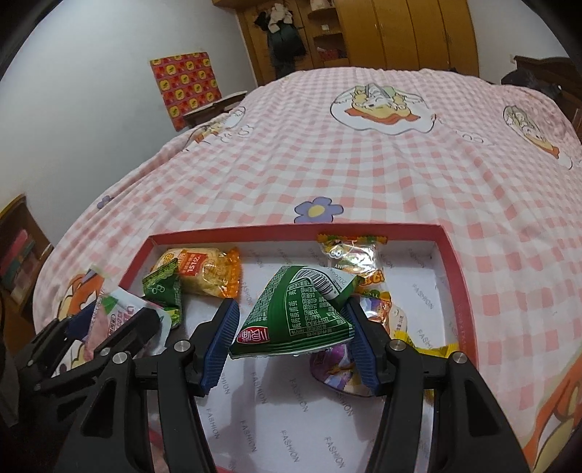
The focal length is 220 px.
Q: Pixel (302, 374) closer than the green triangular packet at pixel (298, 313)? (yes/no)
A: No
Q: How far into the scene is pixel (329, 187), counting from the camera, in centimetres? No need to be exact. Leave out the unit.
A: 26
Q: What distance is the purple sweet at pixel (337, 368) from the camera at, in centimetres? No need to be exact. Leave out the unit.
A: 11
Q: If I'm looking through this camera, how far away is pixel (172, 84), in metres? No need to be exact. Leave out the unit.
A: 1.46
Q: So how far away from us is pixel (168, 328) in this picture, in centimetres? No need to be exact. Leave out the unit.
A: 13
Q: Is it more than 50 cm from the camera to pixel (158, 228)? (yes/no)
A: No
